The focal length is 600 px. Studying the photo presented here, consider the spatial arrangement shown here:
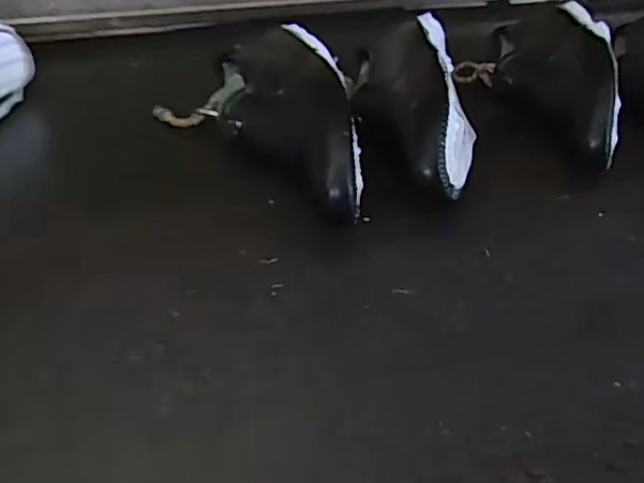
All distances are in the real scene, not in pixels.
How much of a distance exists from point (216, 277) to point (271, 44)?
249 millimetres

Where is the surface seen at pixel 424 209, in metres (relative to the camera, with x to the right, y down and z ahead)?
(0.086, -0.027, 0.506)

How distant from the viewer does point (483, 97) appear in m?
0.632

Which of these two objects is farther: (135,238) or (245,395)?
(135,238)

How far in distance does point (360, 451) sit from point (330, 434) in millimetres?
20

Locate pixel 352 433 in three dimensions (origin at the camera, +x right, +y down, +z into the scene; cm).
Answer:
(1.7, 11.1, 34.8)

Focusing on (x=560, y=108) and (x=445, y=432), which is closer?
(x=445, y=432)

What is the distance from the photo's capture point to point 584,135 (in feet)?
1.715

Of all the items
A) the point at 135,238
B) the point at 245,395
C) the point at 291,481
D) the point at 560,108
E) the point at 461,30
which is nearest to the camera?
the point at 291,481

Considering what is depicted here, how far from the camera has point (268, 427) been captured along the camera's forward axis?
34.5cm

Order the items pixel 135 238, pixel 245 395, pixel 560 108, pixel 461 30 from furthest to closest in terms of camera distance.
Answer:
1. pixel 461 30
2. pixel 560 108
3. pixel 135 238
4. pixel 245 395

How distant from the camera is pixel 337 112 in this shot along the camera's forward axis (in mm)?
452

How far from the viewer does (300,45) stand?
1.766 ft

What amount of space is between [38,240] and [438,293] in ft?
0.998

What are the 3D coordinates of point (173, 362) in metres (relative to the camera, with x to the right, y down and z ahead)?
(-0.093, 0.075, 0.375)

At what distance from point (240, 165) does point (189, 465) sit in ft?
0.867

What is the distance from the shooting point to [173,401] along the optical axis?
14.01 inches

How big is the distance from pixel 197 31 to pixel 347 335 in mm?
467

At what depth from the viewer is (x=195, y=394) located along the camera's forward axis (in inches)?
14.19

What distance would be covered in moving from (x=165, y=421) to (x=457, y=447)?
0.168 m

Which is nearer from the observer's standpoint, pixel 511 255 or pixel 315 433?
pixel 315 433

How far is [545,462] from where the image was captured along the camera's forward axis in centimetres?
34.1

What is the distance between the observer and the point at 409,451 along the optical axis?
0.342 meters
